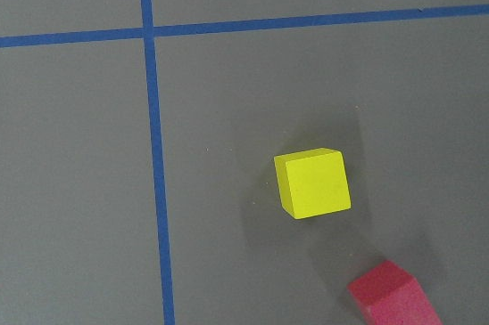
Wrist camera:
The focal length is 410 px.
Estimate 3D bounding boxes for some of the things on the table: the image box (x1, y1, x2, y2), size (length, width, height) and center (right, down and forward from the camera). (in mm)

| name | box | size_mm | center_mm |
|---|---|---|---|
| yellow cube | [274, 148, 351, 219] | [54, 53, 51] | [56, 14, 387] |

